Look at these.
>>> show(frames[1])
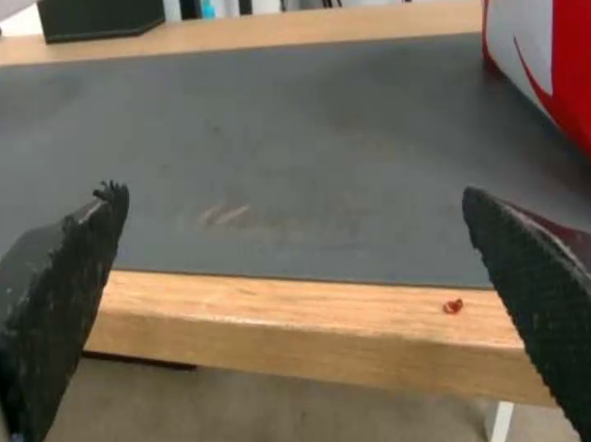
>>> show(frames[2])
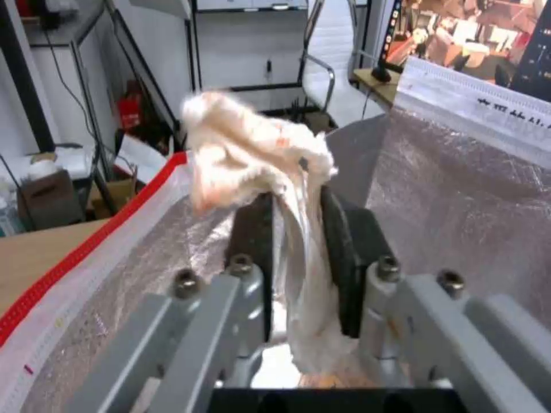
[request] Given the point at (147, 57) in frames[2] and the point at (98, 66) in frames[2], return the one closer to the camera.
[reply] point at (98, 66) in frames[2]
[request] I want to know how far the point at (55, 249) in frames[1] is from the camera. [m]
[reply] 0.085
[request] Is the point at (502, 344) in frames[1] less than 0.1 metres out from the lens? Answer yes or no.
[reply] No
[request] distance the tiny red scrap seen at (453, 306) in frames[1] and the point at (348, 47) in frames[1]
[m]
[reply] 0.373
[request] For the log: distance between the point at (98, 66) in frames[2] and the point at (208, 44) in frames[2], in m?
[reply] 1.011
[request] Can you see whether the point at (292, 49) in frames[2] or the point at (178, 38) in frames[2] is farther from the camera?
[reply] point at (292, 49) in frames[2]
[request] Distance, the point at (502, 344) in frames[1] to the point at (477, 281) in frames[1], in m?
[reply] 0.025
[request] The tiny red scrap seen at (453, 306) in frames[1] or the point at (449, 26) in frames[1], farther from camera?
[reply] point at (449, 26) in frames[1]
